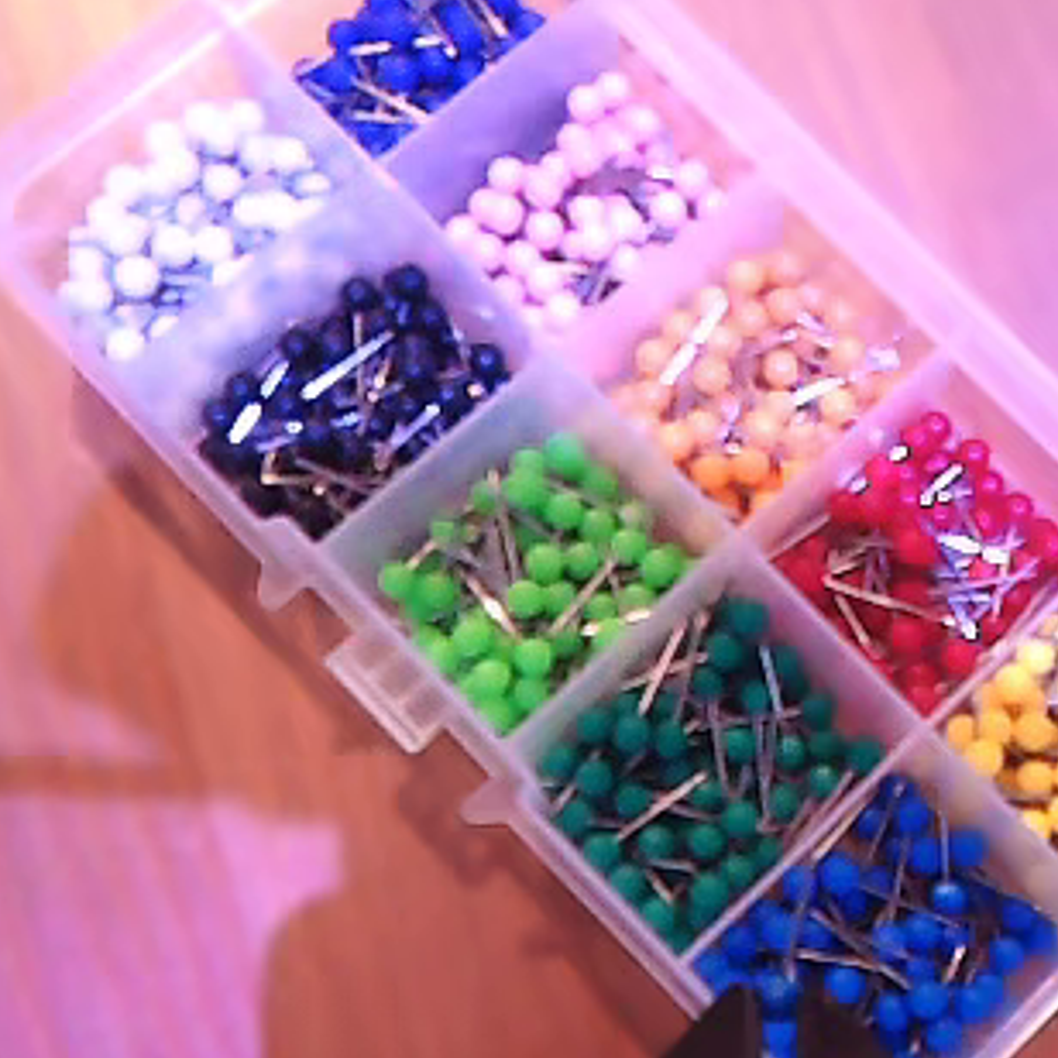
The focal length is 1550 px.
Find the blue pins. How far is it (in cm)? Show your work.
Location: (884, 925)
Endpoints: (802, 866), (968, 1045)
Apparent size = sqrt((968 - 802)**2 + (1045 - 866)**2) = 244 px
Physical size ~ 2.3 cm
Depth = focal length * physical size / apparent size = 1550 * 2.3 / 244 = 14.6 cm
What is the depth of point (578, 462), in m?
0.152
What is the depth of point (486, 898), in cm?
15.4
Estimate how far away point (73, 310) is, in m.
0.157
